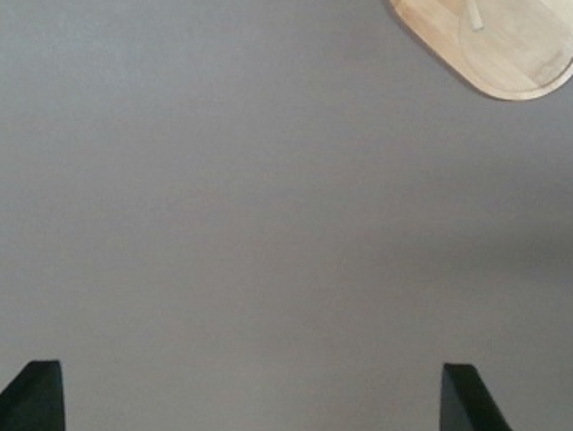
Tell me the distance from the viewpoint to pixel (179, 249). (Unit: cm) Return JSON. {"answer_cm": 67.4}
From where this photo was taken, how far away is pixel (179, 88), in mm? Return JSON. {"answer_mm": 642}
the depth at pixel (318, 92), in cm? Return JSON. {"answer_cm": 63.6}
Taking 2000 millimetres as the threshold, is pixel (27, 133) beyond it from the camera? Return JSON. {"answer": false}
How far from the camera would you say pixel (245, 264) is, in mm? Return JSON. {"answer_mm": 674}
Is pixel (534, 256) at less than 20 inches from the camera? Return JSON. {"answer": false}
